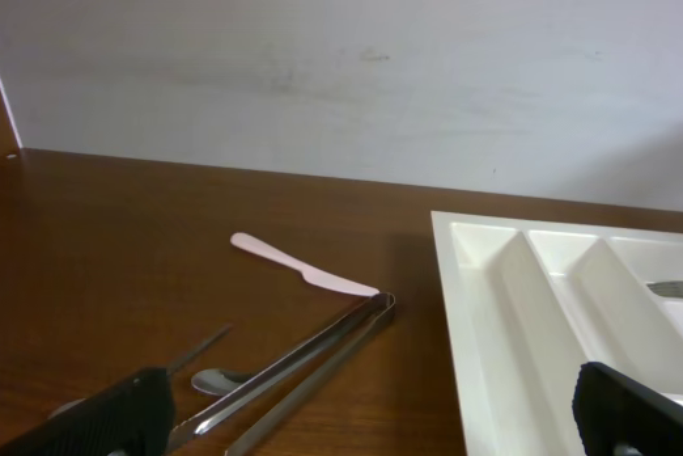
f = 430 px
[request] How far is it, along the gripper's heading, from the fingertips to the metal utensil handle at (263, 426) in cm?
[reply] Along the gripper's pointing direction, the metal utensil handle at (263, 426) lies ahead of the fingertips by 11.4 cm.
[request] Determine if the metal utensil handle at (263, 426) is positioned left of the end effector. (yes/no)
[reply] Yes
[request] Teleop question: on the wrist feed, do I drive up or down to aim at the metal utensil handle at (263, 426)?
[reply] To point straight at the metal utensil handle at (263, 426), the robot's hand shifts in its camera picture down.
